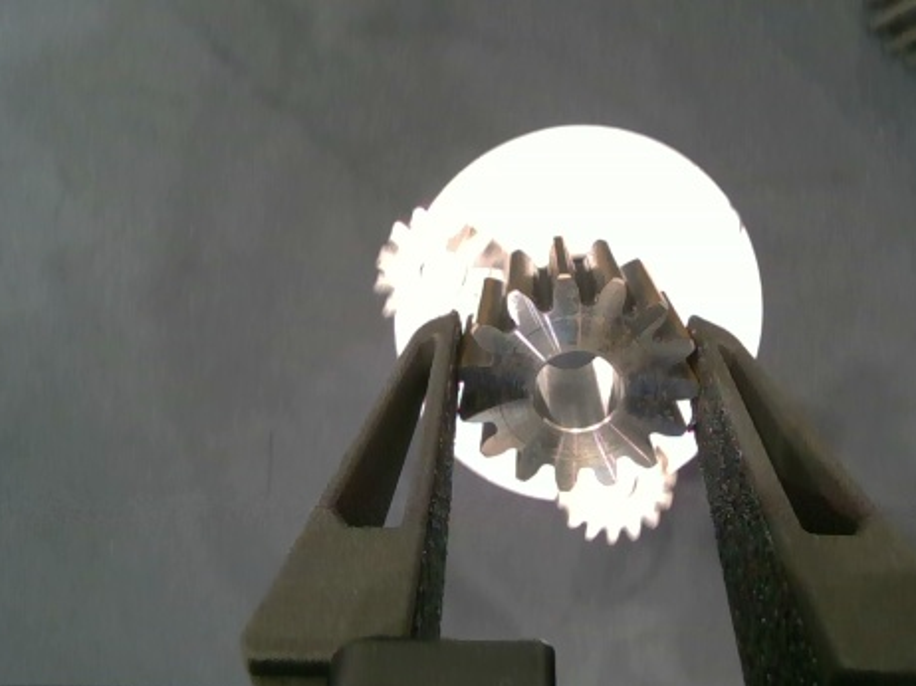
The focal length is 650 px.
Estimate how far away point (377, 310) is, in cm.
24.3
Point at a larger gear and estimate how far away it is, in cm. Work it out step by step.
Position in the image: (603, 405)
Edge pixels: (471, 334), (690, 397)
Span in the image = sqrt((690 - 471)^2 + (397 - 334)^2) = 228 px
Real span: about 4.0 cm
Depth = focal length * real span / span in the image = 650 * 4.0 / 228 = 11.4 cm
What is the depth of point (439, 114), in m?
0.23
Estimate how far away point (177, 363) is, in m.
0.24
